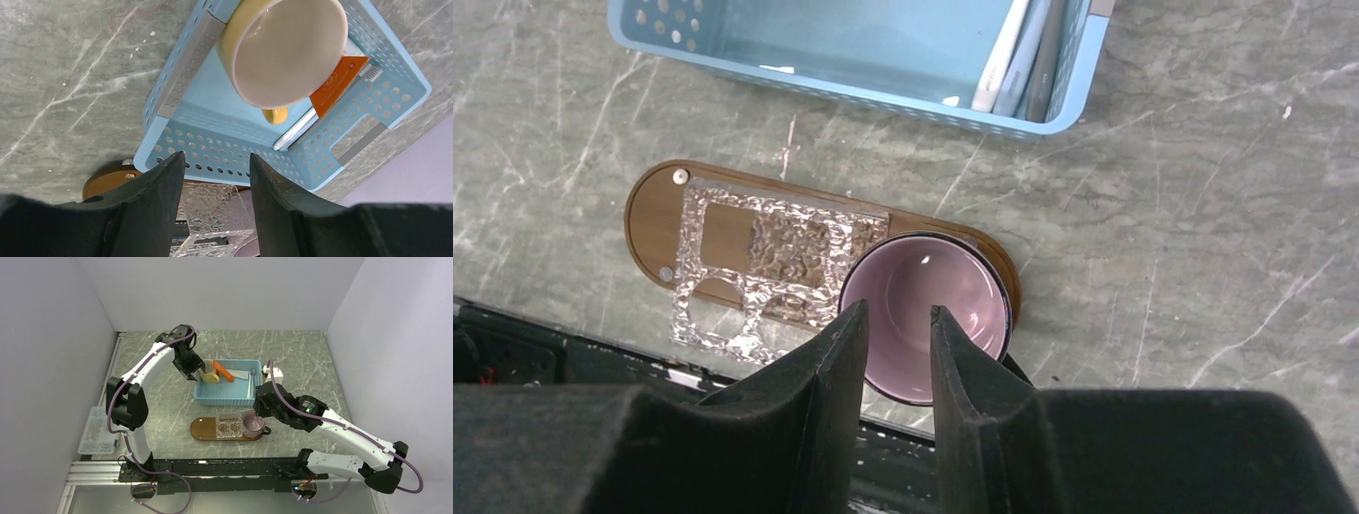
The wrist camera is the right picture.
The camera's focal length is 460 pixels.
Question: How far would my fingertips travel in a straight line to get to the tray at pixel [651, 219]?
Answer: It measures 290 millimeters.

